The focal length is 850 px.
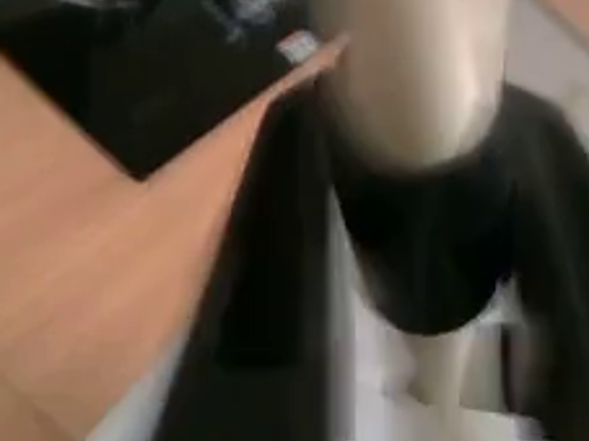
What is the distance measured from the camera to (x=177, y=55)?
734mm

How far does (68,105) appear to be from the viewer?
0.603 metres

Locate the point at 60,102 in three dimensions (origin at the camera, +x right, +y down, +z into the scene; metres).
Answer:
(-0.162, -0.084, 0.599)

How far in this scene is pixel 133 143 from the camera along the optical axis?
0.622 metres

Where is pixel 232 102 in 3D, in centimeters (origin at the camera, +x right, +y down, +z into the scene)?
(-5.3, -10.5, 74.1)

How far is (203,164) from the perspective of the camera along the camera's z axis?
0.662 metres

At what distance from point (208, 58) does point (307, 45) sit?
17.3 centimetres

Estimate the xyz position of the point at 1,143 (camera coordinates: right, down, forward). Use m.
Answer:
(-0.182, -0.049, 0.539)

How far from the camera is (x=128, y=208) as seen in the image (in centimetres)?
57.5

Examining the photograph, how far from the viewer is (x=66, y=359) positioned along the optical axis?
470 millimetres

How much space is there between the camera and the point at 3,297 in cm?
46.9

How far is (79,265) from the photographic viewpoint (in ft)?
1.698

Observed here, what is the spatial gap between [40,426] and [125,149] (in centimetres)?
23.3

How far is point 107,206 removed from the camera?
56.4 cm
